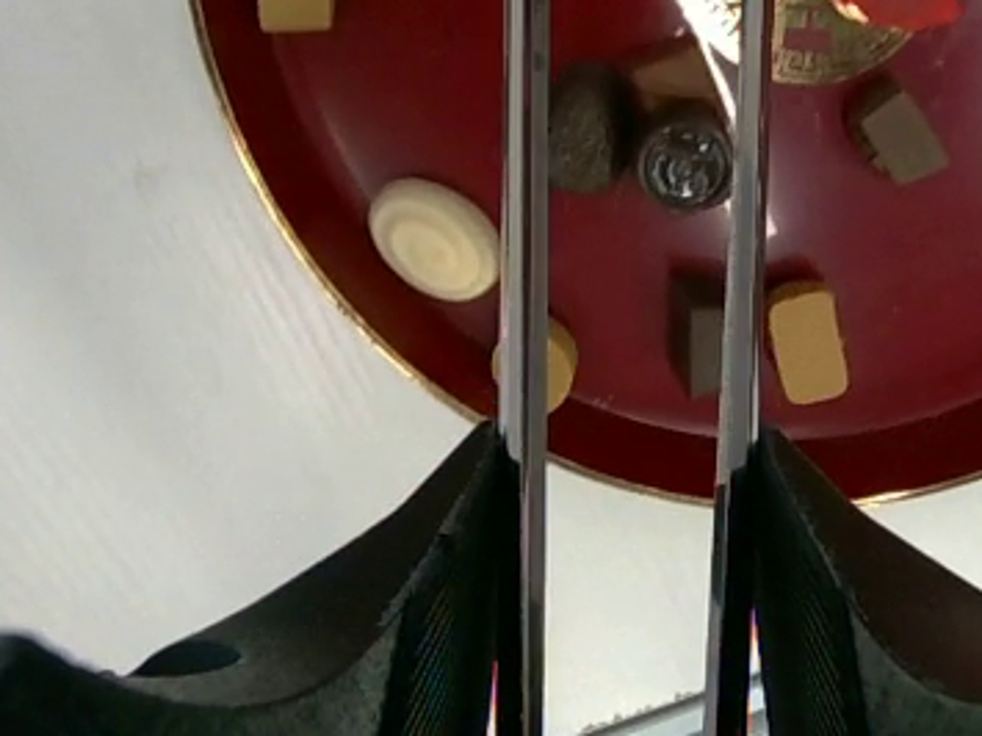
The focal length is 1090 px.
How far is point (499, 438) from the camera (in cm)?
13.9
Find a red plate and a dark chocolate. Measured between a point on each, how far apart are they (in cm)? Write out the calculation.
Red plate: pixel (360, 67), depth ~ 28.0 cm
Dark chocolate: pixel (593, 128), depth ~ 27.1 cm
Offset in the image plane ~ 6.3 cm
Depth offset = 28.0 - 27.1 = 0.9 cm
Straight-line distance = sqrt(offset in the image plane**2 + depth offset**2) = sqrt(6.3**2 + 0.9**2) = 6.4 cm
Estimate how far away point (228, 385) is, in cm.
31.2
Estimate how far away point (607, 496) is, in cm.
33.2
